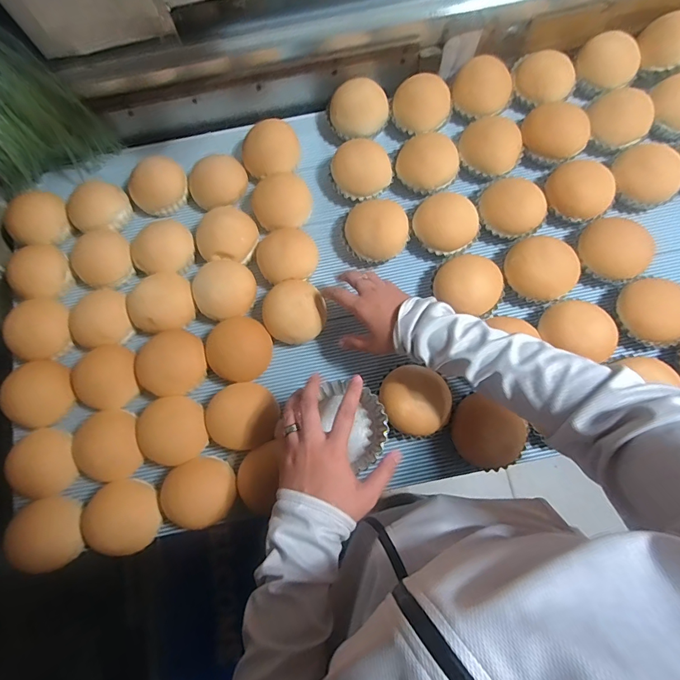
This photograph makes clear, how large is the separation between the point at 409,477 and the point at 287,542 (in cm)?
22.3

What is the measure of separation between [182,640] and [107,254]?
3.704 ft

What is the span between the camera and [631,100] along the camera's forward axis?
598 millimetres

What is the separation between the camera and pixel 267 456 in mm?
506

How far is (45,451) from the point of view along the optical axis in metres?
0.52

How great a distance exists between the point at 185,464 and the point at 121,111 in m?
0.54

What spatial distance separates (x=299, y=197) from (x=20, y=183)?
1.438 feet

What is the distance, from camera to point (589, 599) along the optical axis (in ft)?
0.65

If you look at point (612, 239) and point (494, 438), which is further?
point (612, 239)

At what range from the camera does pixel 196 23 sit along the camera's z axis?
544mm

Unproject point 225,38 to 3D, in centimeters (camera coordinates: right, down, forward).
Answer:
(-16.6, -43.7, 57.5)

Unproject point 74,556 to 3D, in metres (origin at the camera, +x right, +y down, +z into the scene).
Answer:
(-0.336, 0.273, 0.502)

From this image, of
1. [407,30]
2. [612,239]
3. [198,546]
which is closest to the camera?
[612,239]

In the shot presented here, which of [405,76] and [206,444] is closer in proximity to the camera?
[206,444]

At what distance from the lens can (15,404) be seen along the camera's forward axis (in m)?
0.52

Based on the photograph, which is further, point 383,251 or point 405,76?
point 405,76

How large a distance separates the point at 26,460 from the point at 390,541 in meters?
0.47

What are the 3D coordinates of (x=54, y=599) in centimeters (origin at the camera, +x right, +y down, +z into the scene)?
(-80.7, 73.4, 112.1)

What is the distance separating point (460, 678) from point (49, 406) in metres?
0.58

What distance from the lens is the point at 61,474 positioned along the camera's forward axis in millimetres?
520

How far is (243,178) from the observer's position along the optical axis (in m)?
0.61

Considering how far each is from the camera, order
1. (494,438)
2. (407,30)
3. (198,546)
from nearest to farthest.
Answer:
(494,438)
(407,30)
(198,546)

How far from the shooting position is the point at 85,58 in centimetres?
56.4
